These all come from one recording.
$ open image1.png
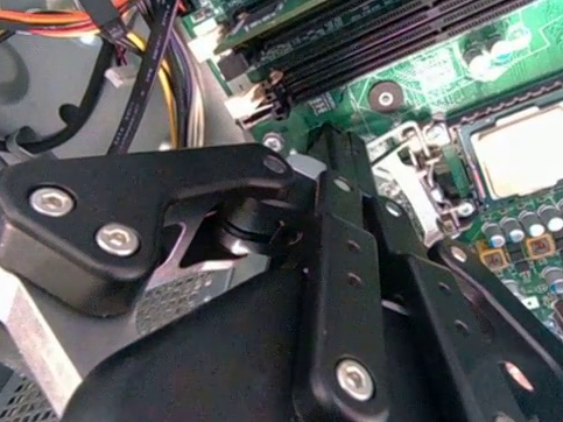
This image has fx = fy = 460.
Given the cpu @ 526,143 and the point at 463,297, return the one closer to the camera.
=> The point at 463,297.
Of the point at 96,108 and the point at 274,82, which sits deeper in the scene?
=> The point at 96,108.
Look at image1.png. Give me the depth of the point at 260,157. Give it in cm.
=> 11.4 centimeters.
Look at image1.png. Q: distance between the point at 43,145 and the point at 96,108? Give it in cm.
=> 2.9 centimeters.
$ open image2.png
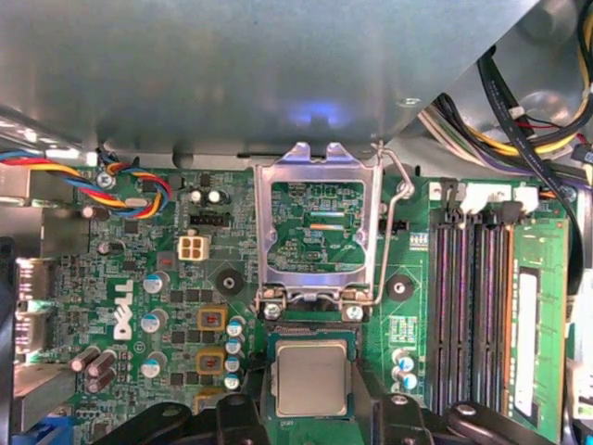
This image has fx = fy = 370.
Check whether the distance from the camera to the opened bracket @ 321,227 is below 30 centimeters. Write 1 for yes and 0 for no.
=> 1
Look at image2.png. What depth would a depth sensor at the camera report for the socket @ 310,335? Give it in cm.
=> 15.5 centimeters.
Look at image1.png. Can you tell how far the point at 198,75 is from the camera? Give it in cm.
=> 16.9 centimeters.
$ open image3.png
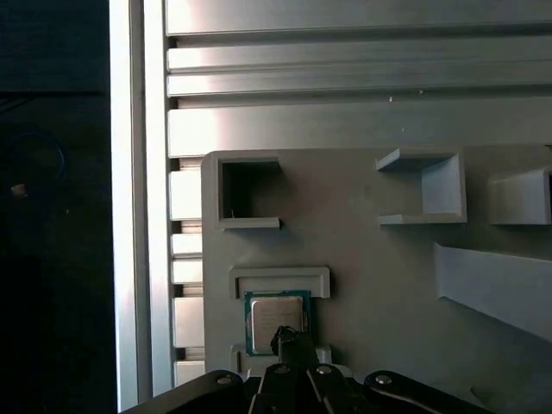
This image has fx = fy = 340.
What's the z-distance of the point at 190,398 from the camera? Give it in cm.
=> 9.2 centimeters.
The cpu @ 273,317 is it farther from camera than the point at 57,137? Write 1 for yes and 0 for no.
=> 0
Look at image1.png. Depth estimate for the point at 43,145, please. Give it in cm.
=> 19.4 centimeters.
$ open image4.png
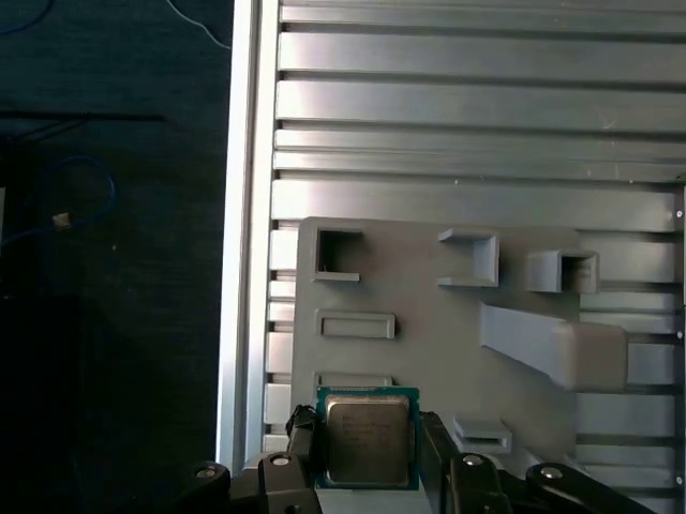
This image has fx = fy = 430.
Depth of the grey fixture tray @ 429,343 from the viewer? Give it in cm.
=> 32.3 centimeters.
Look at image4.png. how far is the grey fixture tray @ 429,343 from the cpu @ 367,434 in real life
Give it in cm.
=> 18.9 centimeters.
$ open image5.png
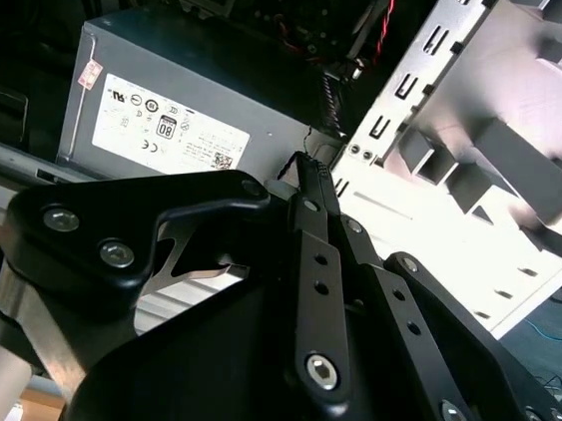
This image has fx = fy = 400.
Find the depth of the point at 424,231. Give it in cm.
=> 43.4 centimeters.
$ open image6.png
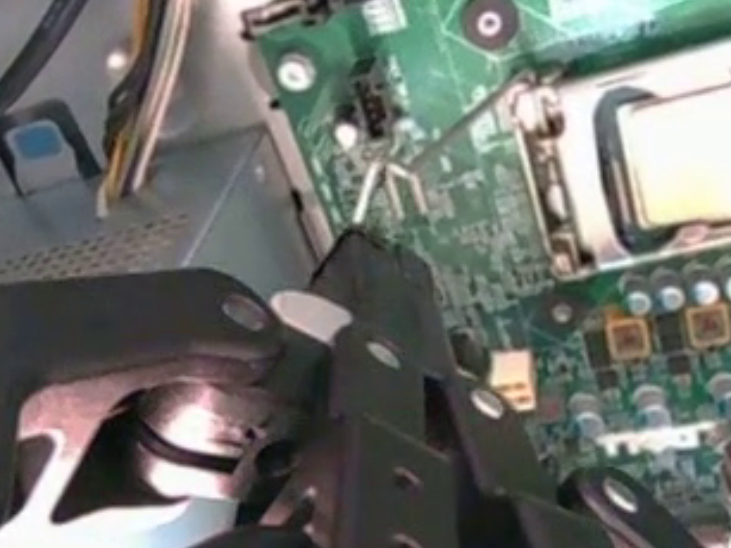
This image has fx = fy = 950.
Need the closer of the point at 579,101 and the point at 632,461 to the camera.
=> The point at 579,101.
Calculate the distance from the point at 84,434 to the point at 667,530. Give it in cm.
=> 7.3 centimeters.
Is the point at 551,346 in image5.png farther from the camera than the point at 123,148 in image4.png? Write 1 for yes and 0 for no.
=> 1
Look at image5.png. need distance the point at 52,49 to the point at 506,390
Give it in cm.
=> 39.4 centimeters.
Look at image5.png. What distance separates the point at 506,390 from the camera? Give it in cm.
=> 8.0 centimeters.
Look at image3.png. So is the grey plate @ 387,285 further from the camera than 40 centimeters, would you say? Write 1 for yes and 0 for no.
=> 0
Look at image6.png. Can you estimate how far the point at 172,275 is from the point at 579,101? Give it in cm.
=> 12.1 centimeters.
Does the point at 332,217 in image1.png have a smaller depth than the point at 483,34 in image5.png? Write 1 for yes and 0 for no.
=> 1
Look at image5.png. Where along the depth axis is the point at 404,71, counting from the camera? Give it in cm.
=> 17.4 centimeters.
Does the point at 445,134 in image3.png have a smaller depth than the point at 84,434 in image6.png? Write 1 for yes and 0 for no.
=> 0
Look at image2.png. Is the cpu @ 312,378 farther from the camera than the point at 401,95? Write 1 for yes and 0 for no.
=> 1
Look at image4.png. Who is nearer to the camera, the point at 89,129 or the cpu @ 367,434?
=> The cpu @ 367,434.
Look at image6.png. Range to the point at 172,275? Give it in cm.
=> 11.3 centimeters.
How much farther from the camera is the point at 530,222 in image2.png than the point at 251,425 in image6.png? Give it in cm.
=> 3.3 centimeters.
